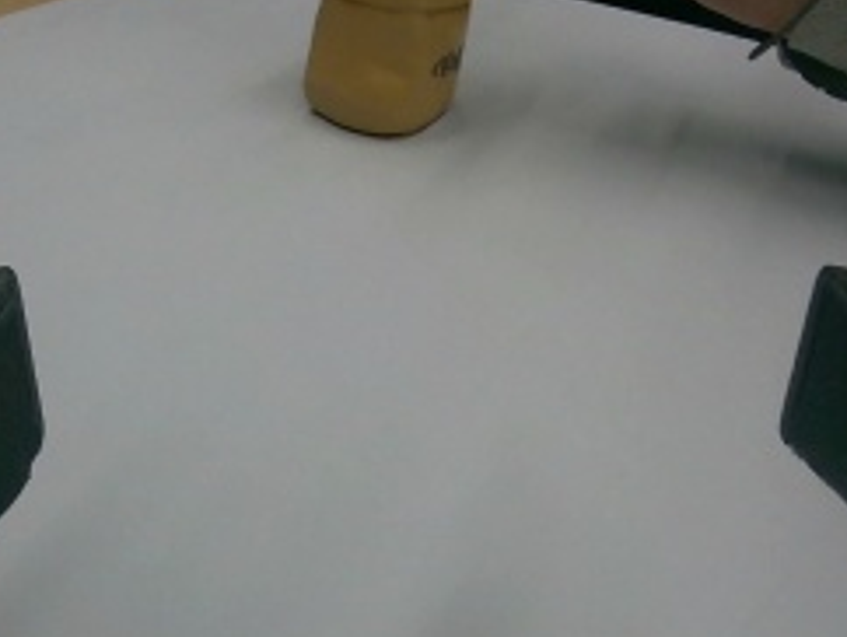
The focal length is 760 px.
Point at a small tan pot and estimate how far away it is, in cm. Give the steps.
Pixel: (386, 33)
Edge pixels: (315, 19), (463, 43)
Size in the image = √((463 − 315)² + (43 − 19)²) = 150 px
Actual size ≈ 7.0 cm
Distance = focal length × actual size / size in the image = 760 × 7.0 / 150 = 35.5 cm
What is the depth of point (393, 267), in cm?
28.7
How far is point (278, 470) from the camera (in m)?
0.208
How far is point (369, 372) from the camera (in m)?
0.242
